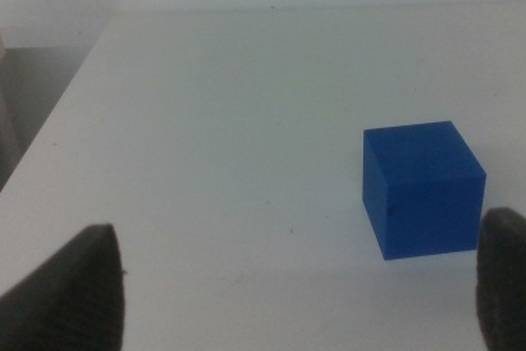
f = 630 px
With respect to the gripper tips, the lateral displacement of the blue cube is 2.6 in to the right.
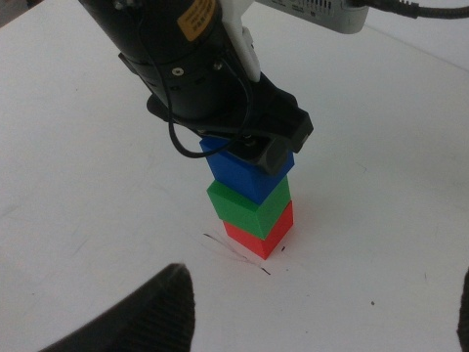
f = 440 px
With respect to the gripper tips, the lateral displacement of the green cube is 2.0 in to the left.
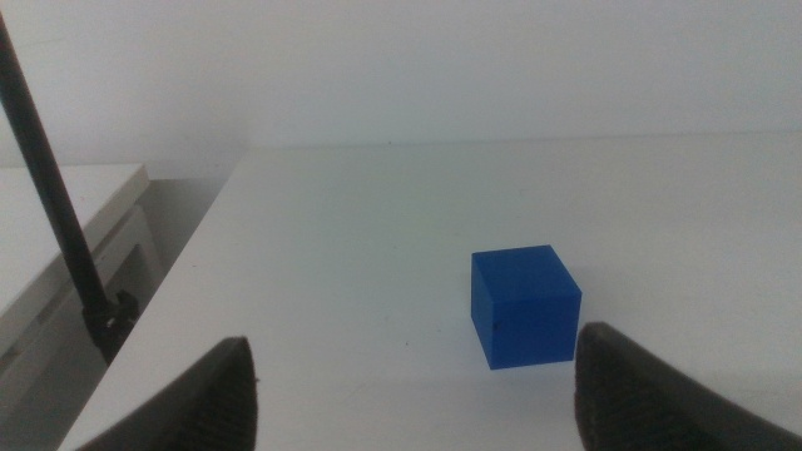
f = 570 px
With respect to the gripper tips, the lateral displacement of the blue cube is 2.5 in to the right.
